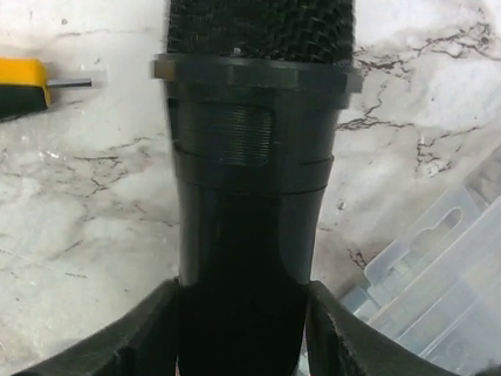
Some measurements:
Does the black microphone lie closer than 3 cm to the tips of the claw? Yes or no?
no
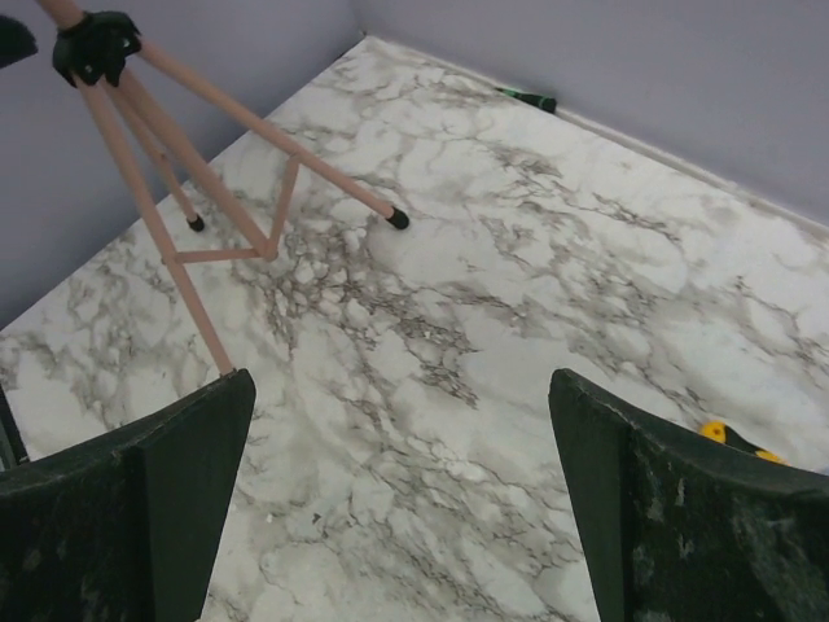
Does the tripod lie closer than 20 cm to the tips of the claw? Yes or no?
no
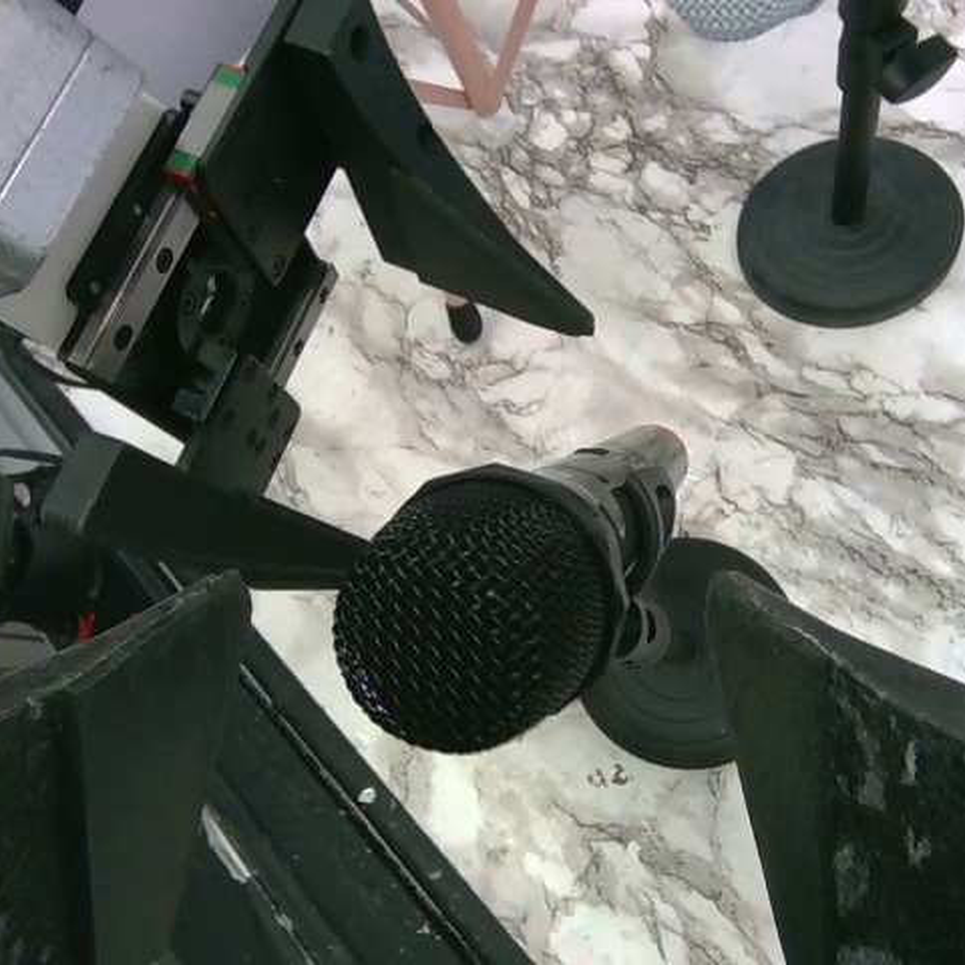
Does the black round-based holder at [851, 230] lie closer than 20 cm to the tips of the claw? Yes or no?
no
